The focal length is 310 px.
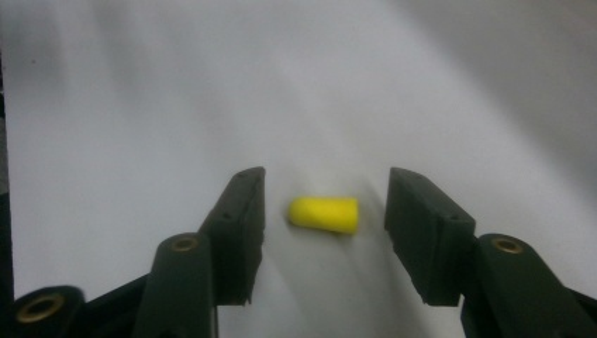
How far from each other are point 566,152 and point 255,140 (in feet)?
0.404

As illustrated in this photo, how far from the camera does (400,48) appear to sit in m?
0.146

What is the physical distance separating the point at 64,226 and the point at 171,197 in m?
0.043

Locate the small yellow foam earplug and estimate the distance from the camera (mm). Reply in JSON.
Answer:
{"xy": [324, 214], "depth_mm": 102}

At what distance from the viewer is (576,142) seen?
120 millimetres

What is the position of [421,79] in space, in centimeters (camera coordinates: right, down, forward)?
(5.6, -4.0, 13.7)

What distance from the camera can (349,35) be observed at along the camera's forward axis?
0.152 meters

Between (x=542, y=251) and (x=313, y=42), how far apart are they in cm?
12.7

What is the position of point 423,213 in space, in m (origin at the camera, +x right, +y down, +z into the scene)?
(0.030, 0.011, 0.073)

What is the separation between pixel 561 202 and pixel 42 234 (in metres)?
0.196

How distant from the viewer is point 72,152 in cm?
13.4

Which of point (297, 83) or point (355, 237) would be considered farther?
point (297, 83)

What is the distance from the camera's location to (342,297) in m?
0.101

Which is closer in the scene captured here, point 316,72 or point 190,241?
point 190,241

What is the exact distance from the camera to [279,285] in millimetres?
105

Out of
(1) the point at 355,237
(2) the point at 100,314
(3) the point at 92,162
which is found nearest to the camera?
(2) the point at 100,314

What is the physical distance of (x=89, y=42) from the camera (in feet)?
0.532

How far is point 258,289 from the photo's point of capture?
0.343ft
